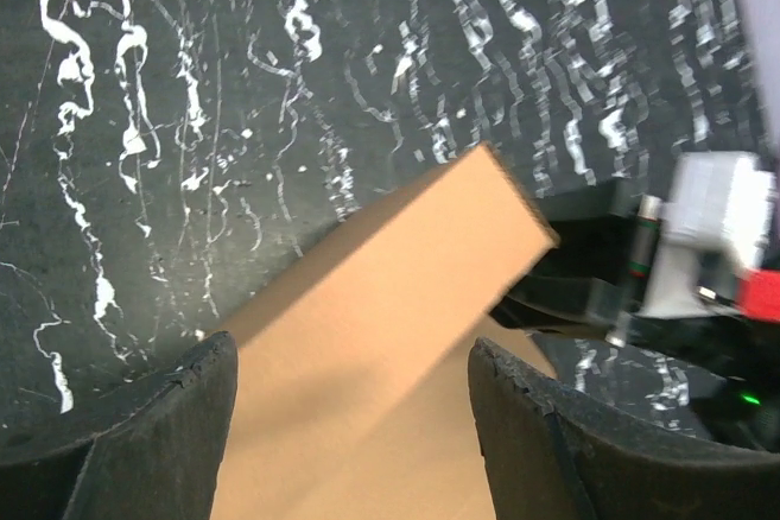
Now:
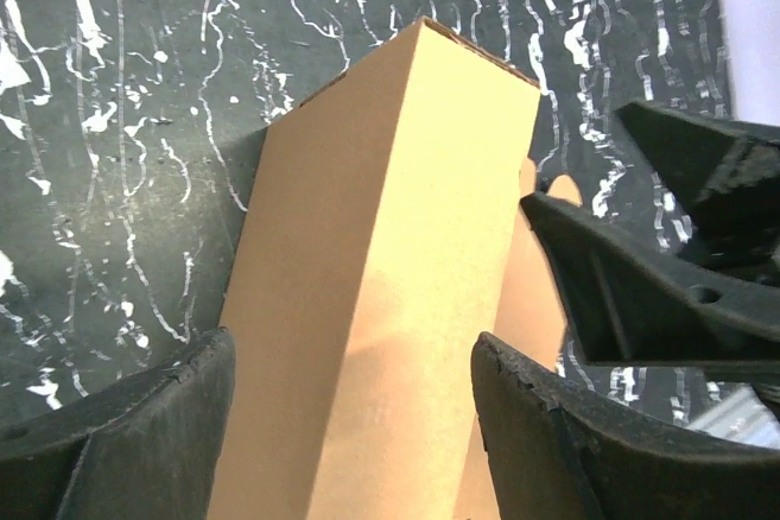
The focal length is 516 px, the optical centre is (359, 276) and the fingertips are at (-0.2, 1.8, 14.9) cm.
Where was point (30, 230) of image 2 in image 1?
[131, 265]
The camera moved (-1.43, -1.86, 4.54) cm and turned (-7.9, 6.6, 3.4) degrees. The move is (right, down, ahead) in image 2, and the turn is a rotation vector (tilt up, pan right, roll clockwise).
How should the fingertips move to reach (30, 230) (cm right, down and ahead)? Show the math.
Match in image 1: (131, 265)
Lens distortion: small
Corrected for the turn = (131, 265) rotated by (7.9, -6.6, -3.4) degrees = (50, 207)
Disparity in y = 207 − 230 = -23 px
Pixels from centre = 207 − 276 = -69 px
Depth = (focal length × move down − pixels from centre × move ahead) ÷ disparity = (516 × (-1.86) − (-69) × 4.54) ÷ (-23) = (-959.76 − (-313.26)) ÷ (-23) = -646.5 ÷ (-23) = 28.1 cm
Right of the camera ≈ -18.2 cm
Down from the camera ≈ -2.5 cm
From the fingertips = (right, down, depth) − fingertips = (-18.2, -2.5, 28.1) − (-0.2, 1.8, 14.9) = (-18.0, -4.3, 13.2) cm
Between the fingers? no
